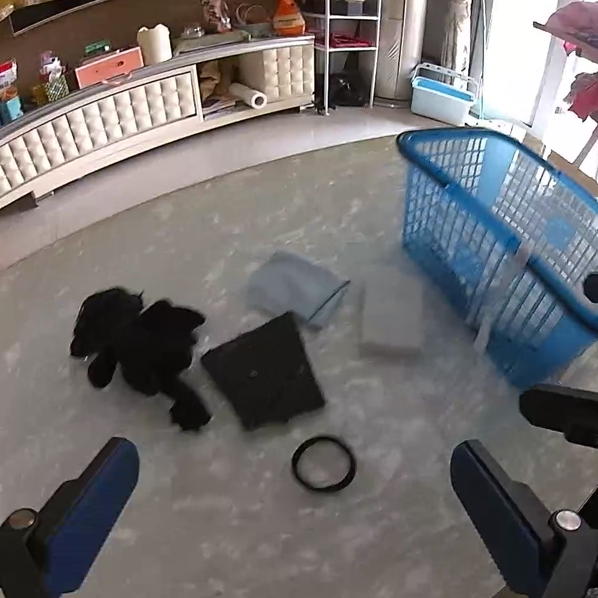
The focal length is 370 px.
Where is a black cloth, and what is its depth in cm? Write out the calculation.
Position in the image: (264, 372)
Endpoints: (222, 392), (307, 359)
Size in pixels = √((307 - 222)² + (392 - 359)²) = 91 px
True size ≈ 7.6 cm
Distance from the camera = focal length · true size / size in pixels = 370 · 7.6 / 91 = 30.9 cm
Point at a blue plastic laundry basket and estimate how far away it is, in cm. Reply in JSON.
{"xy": [505, 233], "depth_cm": 22.5}
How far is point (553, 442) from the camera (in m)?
0.26
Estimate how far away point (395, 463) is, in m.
0.27
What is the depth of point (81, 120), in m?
1.09
